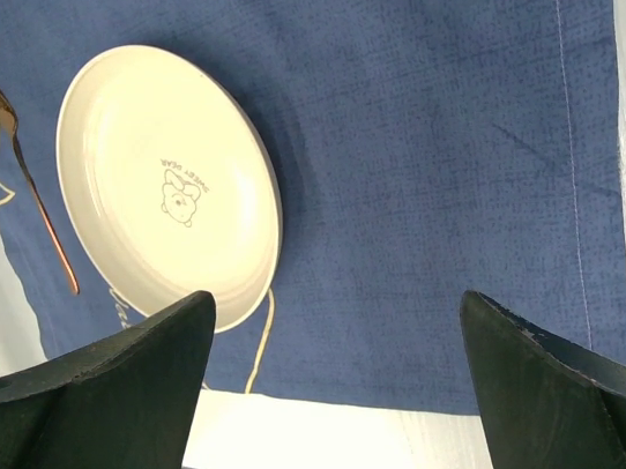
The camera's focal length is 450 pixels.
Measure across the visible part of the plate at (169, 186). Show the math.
Physical size ≈ 19.6 cm
Edge pixels: (101, 53), (237, 324)
Size in pixels = sqrt((237 - 101)^2 + (324 - 53)^2) = 303 px
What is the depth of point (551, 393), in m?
0.085
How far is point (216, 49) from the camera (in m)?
0.276
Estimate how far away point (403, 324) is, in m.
0.283
